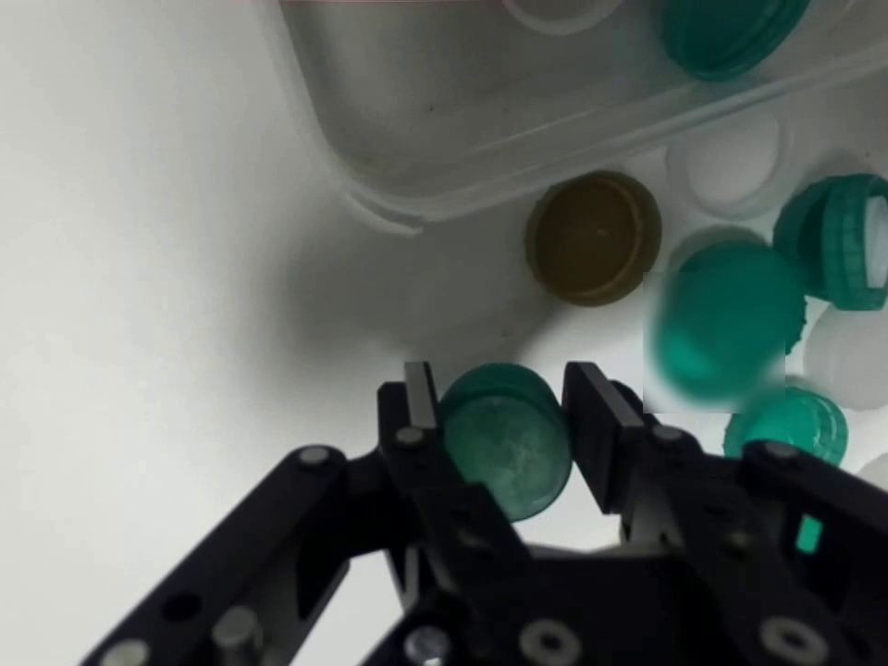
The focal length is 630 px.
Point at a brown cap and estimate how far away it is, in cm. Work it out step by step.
Location: (593, 239)
Opposite edges: (527, 261), (661, 217)
Span in pixels = sqrt((661 - 527)^2 + (261 - 217)^2) = 141 px
True span ≈ 4.3 cm
Distance = focal length * true span / span in pixels = 630 * 4.3 / 141 = 19.2 cm
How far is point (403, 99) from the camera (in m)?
0.178
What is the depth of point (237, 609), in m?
0.084
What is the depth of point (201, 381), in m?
0.192
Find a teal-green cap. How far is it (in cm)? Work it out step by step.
Location: (510, 453)
Opposite edges: (469, 371), (549, 505)
Span in pixels = sqrt((549 - 469)^2 + (505 - 371)^2) = 156 px
True span ≈ 3.8 cm
Distance = focal length * true span / span in pixels = 630 * 3.8 / 156 = 15.3 cm
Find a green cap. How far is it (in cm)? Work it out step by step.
Location: (727, 32)
Opposite edges: (660, 41), (783, 41)
Span in pixels = 783 - 660 = 123 px
True span ≈ 3.3 cm
Distance = focal length * true span / span in pixels = 630 * 3.3 / 123 = 16.9 cm
